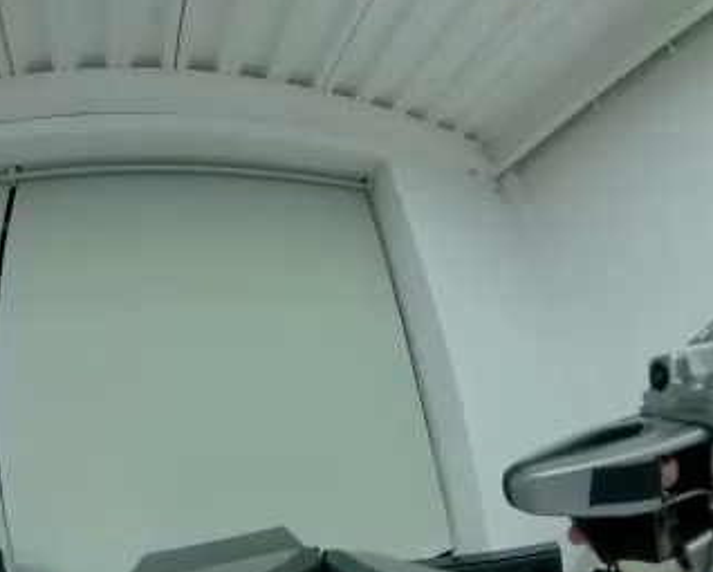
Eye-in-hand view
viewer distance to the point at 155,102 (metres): 1.369
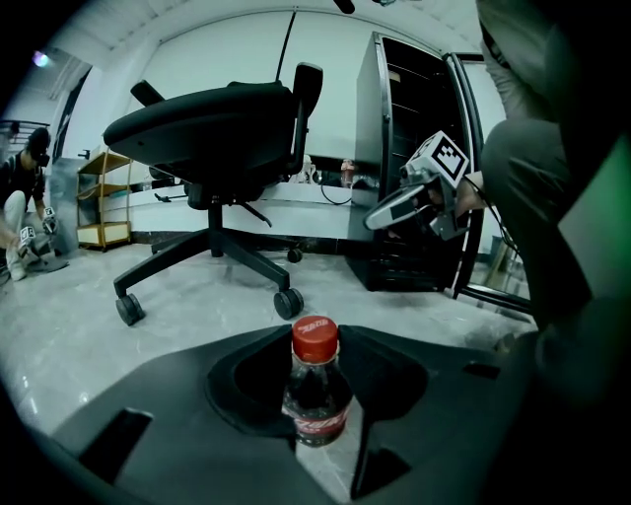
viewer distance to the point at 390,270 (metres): 0.493
